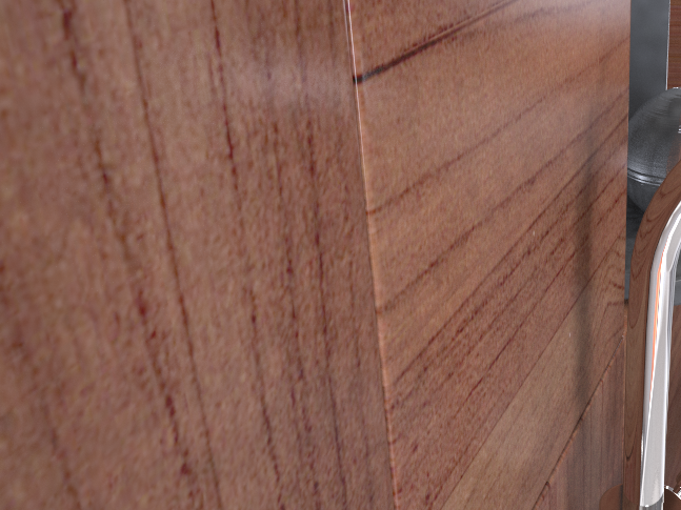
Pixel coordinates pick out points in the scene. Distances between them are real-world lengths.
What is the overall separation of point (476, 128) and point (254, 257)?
0.45 feet

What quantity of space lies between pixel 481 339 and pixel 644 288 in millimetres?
83

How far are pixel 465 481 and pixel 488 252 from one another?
0.29ft

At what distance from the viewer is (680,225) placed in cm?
37

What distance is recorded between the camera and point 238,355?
216 millimetres

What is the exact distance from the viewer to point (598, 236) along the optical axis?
19.8 inches

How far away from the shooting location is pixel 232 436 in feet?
0.71

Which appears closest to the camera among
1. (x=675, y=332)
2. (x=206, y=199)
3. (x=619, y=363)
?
(x=206, y=199)

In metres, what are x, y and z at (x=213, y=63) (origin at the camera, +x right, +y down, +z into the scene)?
(-0.03, -0.04, 0.20)

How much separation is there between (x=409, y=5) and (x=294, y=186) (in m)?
0.08

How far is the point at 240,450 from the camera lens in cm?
22

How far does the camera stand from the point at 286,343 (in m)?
0.23

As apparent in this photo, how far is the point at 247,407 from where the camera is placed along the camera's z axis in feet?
0.73

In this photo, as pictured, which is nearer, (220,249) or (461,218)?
(220,249)

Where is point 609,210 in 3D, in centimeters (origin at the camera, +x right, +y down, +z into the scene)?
(15, -2, 52)

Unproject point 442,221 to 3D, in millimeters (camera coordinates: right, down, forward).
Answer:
(34, -11, 311)

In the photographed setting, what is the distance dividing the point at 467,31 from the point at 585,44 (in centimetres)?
15

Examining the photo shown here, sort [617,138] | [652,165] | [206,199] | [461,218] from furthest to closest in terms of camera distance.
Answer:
[652,165]
[617,138]
[461,218]
[206,199]

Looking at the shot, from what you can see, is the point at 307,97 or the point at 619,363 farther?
the point at 619,363

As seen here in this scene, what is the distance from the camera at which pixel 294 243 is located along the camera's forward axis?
0.76 feet

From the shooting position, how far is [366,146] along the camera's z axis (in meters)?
0.26

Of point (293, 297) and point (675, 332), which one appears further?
point (675, 332)
